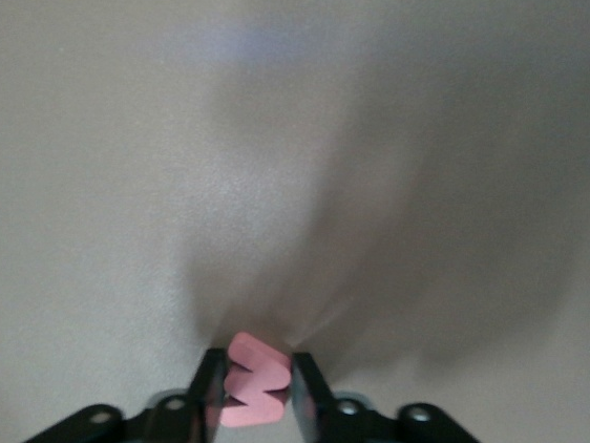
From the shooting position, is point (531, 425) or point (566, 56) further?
point (531, 425)

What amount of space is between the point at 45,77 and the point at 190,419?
12.7cm

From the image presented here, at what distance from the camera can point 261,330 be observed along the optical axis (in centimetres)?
15.3

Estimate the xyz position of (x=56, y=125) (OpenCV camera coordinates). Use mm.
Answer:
(-87, -35, 147)

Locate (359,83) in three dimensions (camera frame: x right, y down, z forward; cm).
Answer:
(2.1, -4.6, 13.6)

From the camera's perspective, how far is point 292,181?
0.469 feet

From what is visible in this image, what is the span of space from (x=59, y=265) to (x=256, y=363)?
0.281 feet

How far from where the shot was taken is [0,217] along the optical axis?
15.5 cm

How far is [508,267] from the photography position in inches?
5.57

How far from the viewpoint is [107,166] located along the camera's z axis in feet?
0.484

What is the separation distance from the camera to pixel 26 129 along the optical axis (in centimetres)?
14.8

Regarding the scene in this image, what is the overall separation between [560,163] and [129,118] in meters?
0.148

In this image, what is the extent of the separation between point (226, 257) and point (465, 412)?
107mm

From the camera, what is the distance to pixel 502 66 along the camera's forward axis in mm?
131

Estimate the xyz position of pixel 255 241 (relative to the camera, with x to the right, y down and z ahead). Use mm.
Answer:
(-14, 8, 148)

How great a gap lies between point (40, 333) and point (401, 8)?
0.181m

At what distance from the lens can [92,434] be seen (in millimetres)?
102

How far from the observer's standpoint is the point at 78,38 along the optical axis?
141 mm

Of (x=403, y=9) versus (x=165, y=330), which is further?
(x=165, y=330)

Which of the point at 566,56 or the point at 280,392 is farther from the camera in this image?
the point at 280,392
